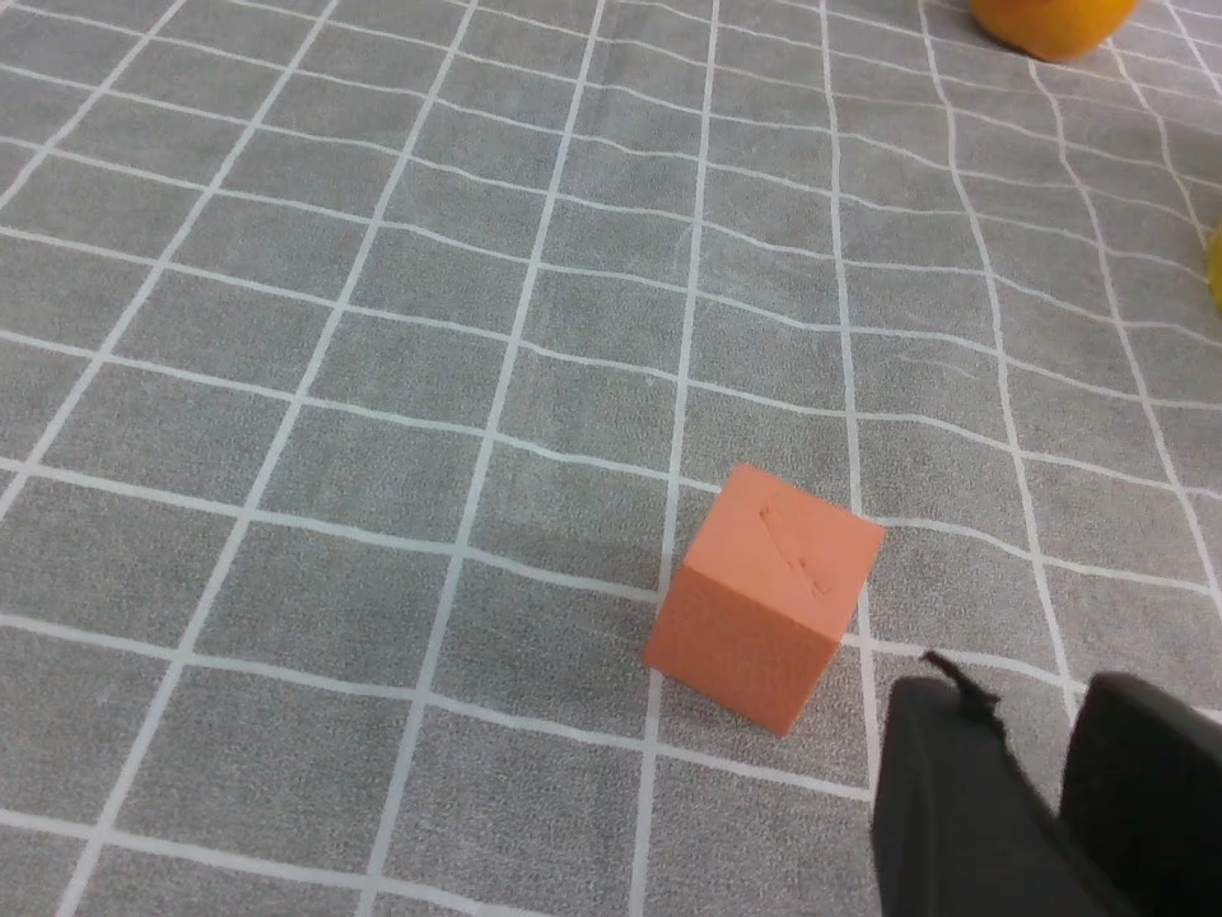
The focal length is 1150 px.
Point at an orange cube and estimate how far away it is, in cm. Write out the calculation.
Position in the image: (766, 595)
Endpoints: (712, 699), (814, 495)
Size in pixels = √((814 - 712)² + (699 - 495)²) = 228 px
Physical size ≈ 4.9 cm
Depth = focal length · physical size / size in pixels = 1150 · 4.9 / 228 = 24.7 cm
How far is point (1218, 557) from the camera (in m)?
0.32
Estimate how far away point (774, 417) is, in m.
0.32
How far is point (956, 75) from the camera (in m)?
0.51
